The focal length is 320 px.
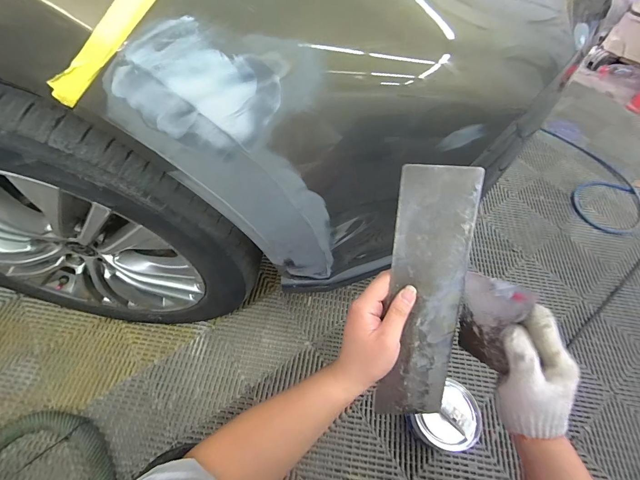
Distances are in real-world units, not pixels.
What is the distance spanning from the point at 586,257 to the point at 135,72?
126.8 cm

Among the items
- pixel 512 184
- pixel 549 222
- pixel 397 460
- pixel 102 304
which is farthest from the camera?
pixel 512 184

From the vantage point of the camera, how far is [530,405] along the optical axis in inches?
12.20

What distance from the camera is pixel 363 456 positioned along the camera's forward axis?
73.3 cm

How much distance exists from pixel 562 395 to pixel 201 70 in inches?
17.88

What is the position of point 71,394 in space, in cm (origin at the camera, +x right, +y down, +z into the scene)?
(-59.7, 37.0, 77.5)

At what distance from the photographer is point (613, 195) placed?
3.799 ft

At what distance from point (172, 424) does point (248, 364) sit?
0.686 ft

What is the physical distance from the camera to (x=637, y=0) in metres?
1.671

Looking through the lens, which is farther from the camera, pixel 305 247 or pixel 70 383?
pixel 70 383

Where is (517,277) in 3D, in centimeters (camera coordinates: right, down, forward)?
(63.1, 12.0, 103.2)

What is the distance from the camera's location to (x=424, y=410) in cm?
41.2

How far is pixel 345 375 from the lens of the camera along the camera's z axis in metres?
0.361

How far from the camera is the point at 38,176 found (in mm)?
425

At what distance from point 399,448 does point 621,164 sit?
51.93 inches

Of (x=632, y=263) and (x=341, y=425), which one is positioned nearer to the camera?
(x=341, y=425)

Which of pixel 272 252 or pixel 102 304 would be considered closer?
pixel 272 252

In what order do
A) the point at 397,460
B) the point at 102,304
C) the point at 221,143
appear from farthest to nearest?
1. the point at 102,304
2. the point at 397,460
3. the point at 221,143

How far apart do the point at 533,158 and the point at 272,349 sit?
123.7 centimetres

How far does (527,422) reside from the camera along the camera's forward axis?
316 mm

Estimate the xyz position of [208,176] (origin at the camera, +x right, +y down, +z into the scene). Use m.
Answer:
(-0.129, -0.074, 0.372)

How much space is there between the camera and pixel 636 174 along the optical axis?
3.938 feet

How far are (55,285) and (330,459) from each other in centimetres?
76.9
